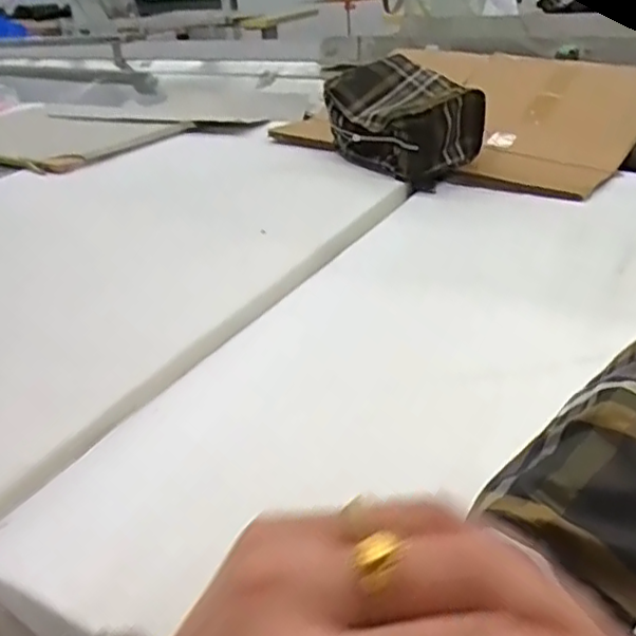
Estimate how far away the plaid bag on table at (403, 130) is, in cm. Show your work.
Edge pixels: (324, 83), (480, 150)
Real size ≈ 28.9 cm
Apparent size = √((480 − 324)² + (150 − 83)²) = 170 px
Focal length ≈ 680 px
Depth = focal length × real size / apparent size = 680 × 28.9 / 170 = 115.6 cm
